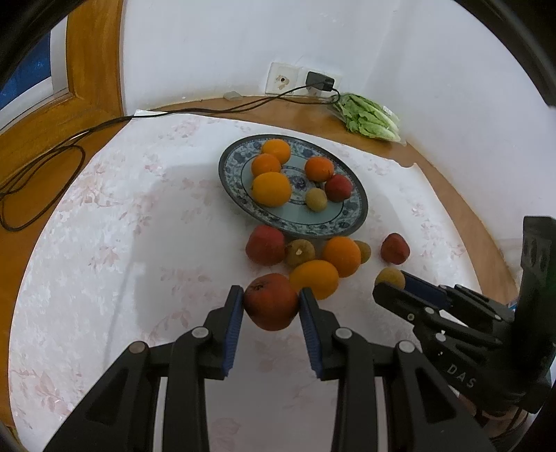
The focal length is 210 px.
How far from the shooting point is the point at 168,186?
0.201 meters

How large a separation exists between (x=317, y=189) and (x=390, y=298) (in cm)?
12.8

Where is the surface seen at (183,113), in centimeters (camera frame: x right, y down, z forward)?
(-15.4, -22.4, 31.4)

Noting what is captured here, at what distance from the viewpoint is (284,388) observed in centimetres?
12.1

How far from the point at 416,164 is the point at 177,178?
18.74 inches

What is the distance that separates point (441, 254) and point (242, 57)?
0.522 meters

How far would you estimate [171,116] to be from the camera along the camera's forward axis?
0.296m

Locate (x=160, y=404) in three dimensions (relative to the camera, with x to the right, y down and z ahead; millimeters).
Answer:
(-70, 107, 92)

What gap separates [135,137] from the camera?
0.798 ft

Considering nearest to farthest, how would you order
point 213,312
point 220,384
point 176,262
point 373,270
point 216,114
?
1. point 213,312
2. point 220,384
3. point 176,262
4. point 373,270
5. point 216,114

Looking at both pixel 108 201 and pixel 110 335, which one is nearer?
pixel 110 335

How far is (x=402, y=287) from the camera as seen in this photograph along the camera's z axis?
0.143m

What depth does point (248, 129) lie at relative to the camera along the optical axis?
31.6 centimetres

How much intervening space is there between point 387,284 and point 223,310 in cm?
11.4

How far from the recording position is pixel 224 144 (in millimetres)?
269

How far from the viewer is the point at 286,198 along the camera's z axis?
197mm

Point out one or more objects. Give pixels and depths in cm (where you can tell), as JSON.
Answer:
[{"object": "small brown-green fruit", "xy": [316, 199], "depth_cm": 20.7}, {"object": "red apple", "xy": [338, 188], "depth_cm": 21.9}, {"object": "blue patterned plate", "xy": [358, 212], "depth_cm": 22.3}, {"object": "wall charger", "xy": [320, 82], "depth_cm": 41.9}, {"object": "black cable", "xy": [54, 150]}]

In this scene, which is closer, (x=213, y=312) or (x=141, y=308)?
(x=213, y=312)
